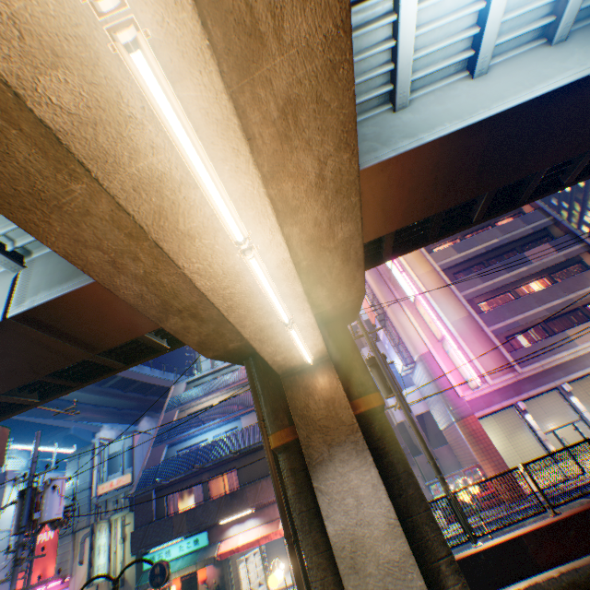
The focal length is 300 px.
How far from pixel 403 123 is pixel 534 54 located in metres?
3.18

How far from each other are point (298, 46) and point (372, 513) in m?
8.15

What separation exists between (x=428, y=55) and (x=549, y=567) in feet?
39.9

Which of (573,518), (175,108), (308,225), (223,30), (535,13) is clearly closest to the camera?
(175,108)

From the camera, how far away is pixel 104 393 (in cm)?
4044

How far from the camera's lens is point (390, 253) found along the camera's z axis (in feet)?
34.7

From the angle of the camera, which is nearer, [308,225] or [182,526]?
[308,225]

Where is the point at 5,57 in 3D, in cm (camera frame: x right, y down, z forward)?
(-202, -166, 206)

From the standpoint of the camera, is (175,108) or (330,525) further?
(330,525)

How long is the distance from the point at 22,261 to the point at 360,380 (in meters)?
8.50

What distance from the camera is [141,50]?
2230 millimetres

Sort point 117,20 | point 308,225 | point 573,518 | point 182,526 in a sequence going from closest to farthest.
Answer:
point 117,20
point 308,225
point 573,518
point 182,526

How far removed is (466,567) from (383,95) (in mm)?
11630

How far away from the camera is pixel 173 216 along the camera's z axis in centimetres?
342

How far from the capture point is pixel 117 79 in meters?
2.33

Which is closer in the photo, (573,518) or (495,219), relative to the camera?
(573,518)

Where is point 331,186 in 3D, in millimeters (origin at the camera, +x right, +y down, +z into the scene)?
(564, -1677, 4566)

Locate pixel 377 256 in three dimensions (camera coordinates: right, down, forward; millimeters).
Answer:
(3050, -1414, 10906)

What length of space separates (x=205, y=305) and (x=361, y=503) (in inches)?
216

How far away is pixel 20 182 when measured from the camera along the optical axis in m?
3.22

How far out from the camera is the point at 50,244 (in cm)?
388

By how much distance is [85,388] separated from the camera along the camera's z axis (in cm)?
3816

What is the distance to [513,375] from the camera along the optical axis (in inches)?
736
